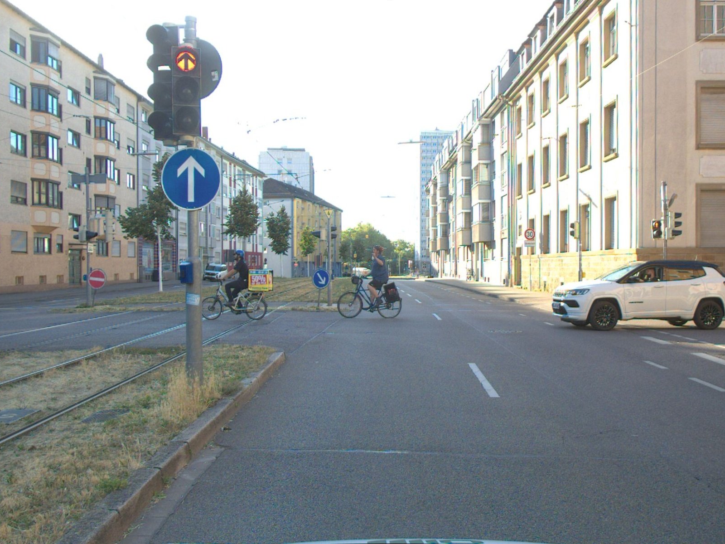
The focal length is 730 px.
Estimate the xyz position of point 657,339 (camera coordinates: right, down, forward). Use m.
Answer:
(6.15, 1.34, 15.09)

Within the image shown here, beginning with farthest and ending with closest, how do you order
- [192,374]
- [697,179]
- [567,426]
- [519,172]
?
[519,172] → [697,179] → [192,374] → [567,426]

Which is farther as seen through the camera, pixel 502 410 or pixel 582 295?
pixel 582 295

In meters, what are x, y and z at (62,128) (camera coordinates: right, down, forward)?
(-20.02, -9.14, 49.55)

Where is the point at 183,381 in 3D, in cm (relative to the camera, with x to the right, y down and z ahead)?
(-208, 122, 861)

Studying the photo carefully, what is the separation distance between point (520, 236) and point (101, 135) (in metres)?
32.3

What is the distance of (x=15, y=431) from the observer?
6604 mm

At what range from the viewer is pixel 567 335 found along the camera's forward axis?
16056mm

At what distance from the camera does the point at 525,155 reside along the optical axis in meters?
41.8

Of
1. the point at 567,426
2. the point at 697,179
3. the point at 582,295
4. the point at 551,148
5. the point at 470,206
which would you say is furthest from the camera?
the point at 470,206

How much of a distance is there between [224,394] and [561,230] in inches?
1158

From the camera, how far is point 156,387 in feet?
27.6

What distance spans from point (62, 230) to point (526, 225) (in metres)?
30.4

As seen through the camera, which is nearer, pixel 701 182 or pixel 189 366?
pixel 189 366

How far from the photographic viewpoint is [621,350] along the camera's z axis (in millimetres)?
13259

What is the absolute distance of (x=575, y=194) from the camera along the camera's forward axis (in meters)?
32.1

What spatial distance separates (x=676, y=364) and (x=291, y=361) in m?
6.09

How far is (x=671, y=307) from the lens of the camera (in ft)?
57.4

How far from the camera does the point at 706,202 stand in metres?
25.1

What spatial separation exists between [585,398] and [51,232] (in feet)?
148

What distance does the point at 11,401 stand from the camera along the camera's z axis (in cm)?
820

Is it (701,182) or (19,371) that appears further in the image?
(701,182)

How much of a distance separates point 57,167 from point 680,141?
123 ft
